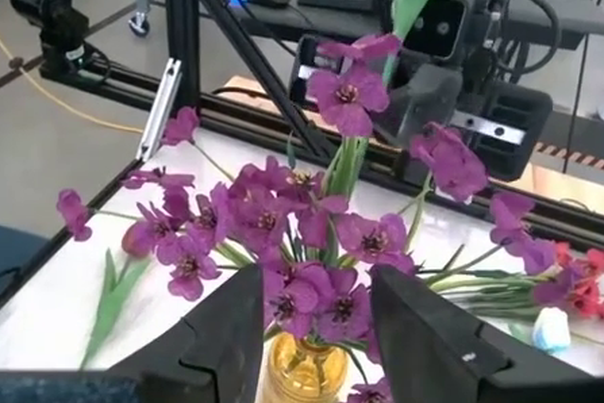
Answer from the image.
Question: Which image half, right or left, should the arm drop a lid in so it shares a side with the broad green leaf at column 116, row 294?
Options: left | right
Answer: left

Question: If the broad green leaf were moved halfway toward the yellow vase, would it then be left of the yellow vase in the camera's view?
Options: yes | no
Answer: yes

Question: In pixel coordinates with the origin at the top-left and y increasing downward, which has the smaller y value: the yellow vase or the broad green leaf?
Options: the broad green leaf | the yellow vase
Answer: the broad green leaf

